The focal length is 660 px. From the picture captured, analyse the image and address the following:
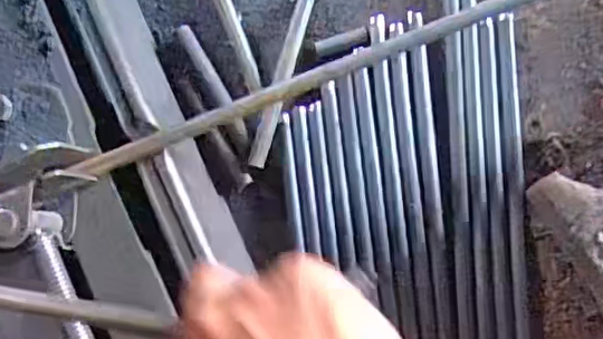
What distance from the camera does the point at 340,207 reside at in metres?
0.485

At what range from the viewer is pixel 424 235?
0.479 metres

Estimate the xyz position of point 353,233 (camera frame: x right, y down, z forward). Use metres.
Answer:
(0.038, 0.047, 0.483)

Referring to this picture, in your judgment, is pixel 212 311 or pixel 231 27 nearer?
pixel 212 311

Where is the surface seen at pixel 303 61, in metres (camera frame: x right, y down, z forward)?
(0.001, -0.080, 0.484)

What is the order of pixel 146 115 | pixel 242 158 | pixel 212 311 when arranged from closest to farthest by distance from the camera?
pixel 212 311, pixel 146 115, pixel 242 158

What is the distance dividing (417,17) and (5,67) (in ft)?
0.968

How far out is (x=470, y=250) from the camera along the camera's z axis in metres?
0.474

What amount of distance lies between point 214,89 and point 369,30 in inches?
4.86

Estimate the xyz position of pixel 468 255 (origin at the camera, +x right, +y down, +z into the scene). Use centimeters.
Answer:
(12.0, 6.2, 47.4)

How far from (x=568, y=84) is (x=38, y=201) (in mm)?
382

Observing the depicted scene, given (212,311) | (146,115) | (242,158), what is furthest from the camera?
(242,158)

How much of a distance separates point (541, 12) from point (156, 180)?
304 millimetres

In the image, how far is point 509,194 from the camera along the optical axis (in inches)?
18.63

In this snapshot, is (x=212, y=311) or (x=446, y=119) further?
(x=446, y=119)

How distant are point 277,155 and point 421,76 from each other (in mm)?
121

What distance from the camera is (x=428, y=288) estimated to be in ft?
1.563

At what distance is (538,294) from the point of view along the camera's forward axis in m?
0.467

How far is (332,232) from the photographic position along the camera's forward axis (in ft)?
1.592

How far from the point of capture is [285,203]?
19.26 inches

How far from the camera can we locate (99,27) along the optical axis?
0.446 metres

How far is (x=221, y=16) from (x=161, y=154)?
0.422 ft

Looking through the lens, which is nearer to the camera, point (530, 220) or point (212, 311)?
point (212, 311)
